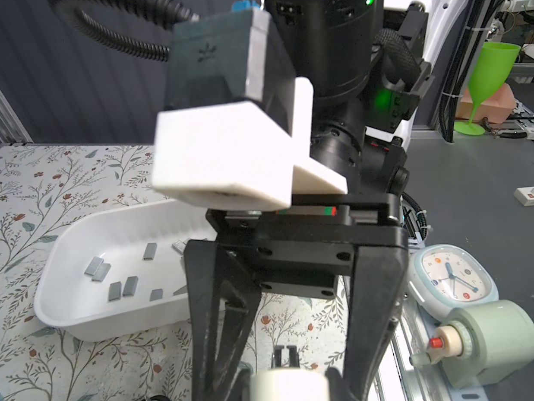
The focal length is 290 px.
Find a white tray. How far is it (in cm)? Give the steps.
Pixel: (114, 234)
Edges: (110, 210), (139, 331)
Apparent size = sqrt((139 - 110)^2 + (331 - 210)^2) = 124 px
Real size: about 17.0 cm
Depth = focal length * real size / apparent size = 290 * 17.0 / 124 = 39.8 cm
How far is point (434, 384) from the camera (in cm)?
32.1
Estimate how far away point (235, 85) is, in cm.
6.7
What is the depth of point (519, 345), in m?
0.27
